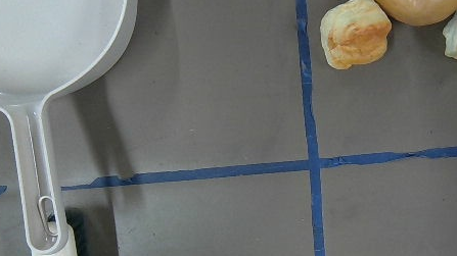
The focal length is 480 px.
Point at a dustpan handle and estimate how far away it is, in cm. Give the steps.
Location: (30, 122)
Edges: (24, 105), (50, 253)
Size in pixels = √((50 − 24)² + (253 − 105)²) = 150 px
Actual size ≈ 12.6 cm
Depth = focal length × actual size / size in pixels = 480 × 12.6 / 150 = 40.3 cm
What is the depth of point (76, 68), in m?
0.452
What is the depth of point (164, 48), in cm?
44.9
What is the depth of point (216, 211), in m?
0.464
